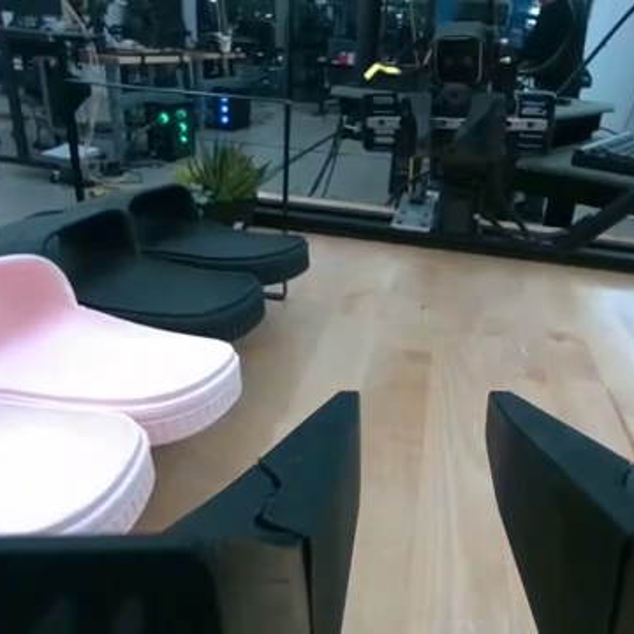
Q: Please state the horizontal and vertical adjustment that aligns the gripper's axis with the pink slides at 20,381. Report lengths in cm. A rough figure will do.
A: left by 17 cm / down by 6 cm
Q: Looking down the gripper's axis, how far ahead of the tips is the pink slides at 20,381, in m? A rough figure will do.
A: 0.14 m
